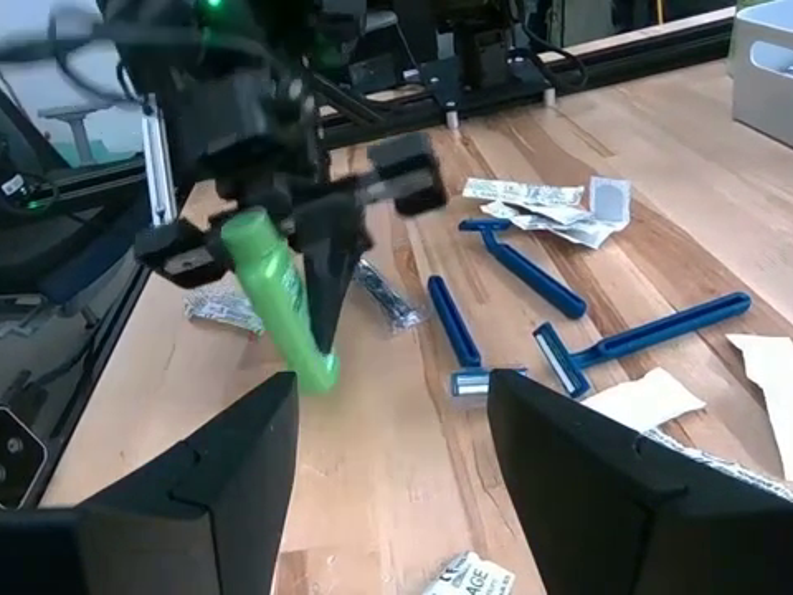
Prompt: Is the small green bottle located at column 268, row 275 sitting left or right of the fingertips?
Response: left

Prompt: Need depth of the small green bottle located at column 268, row 275 from the camera.
Response: 23.7 centimetres

